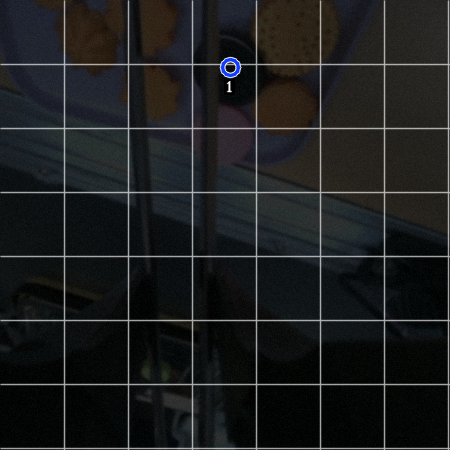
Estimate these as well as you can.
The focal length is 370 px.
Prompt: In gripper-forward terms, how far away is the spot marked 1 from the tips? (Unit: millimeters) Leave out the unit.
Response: 129

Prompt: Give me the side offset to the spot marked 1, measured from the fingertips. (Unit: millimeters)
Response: right 27

